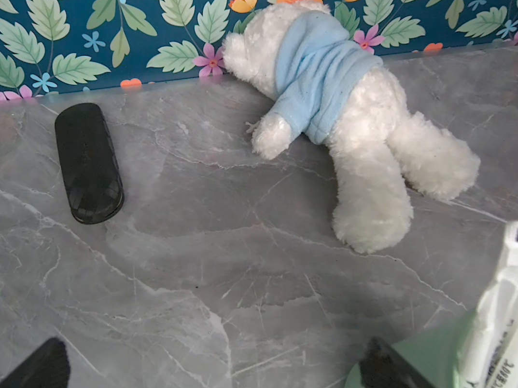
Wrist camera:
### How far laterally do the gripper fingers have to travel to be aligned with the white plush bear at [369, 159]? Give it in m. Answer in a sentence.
Centering the tool tip on the white plush bear at [369, 159] calls for a sideways translation of 0.151 m right.

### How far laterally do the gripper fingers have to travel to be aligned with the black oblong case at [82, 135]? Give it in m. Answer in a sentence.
Centering the tool tip on the black oblong case at [82, 135] calls for a sideways translation of 0.165 m left.

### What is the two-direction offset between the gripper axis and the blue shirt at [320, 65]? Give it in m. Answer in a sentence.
Aligning the claw with the blue shirt at [320, 65] in the gripper's frame takes 0.108 m right and 0.026 m up.

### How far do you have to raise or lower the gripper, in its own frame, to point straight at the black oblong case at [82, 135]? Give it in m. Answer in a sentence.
The up/down move of the end effector in its own frame that lines it up with the black oblong case at [82, 135] is 0.053 m down.

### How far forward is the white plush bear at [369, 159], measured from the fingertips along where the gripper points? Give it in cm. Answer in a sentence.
Looking down the gripper's axis, the fingertips are behind the white plush bear at [369, 159] by 23.5 cm.

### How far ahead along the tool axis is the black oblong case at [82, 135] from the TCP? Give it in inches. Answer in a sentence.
Ignoring sideways offset, the black oblong case at [82, 135] is ahead of the fingertips along the gripper's pointing direction by 11.9 in.

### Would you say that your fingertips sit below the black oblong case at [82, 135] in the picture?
Yes.

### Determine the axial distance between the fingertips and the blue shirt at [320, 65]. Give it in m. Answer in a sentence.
The blue shirt at [320, 65] lies ahead of the gripper tips, along the gripper axis, by 0.294 m.

